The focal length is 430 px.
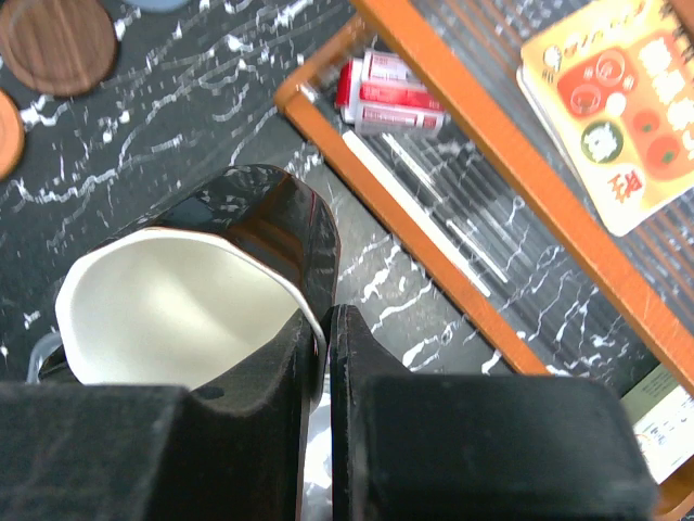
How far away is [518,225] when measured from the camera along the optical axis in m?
0.381

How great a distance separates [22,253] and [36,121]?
109 millimetres

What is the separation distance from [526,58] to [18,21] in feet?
1.249

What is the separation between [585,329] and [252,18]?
401mm

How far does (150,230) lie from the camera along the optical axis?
111 millimetres

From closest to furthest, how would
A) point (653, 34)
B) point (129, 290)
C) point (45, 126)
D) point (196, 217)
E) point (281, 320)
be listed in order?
1. point (196, 217)
2. point (129, 290)
3. point (281, 320)
4. point (653, 34)
5. point (45, 126)

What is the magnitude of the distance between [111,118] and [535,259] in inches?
15.11

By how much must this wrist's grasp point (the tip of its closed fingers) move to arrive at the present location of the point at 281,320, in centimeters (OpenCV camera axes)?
(-1.8, 0.5, 1.9)

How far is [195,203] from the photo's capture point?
13.0 cm

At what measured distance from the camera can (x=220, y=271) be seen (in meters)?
0.170

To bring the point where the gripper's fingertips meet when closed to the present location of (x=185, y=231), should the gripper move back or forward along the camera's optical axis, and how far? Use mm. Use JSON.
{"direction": "back", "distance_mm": 37}

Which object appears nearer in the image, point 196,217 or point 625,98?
point 196,217

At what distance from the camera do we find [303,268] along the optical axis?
0.130 meters

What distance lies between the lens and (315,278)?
134mm

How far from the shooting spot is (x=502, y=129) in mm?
214

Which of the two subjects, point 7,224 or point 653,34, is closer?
point 653,34

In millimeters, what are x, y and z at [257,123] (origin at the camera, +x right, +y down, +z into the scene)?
(-76, -119, 359)

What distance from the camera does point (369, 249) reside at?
0.371 metres

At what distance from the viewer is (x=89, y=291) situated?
0.128 meters

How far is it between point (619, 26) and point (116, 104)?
354 millimetres

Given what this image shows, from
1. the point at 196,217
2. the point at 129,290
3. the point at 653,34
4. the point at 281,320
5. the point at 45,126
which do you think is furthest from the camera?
the point at 45,126

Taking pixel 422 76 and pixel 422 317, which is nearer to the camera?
pixel 422 76

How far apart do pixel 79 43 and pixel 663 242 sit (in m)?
0.436

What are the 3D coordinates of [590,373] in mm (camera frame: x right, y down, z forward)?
(225, 101, 392)

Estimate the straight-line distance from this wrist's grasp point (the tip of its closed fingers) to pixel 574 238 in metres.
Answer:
0.146

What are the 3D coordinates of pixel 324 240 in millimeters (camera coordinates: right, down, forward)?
(-9, -9, 161)

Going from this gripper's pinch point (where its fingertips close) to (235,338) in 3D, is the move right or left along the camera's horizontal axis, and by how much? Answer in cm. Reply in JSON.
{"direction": "left", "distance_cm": 3.7}
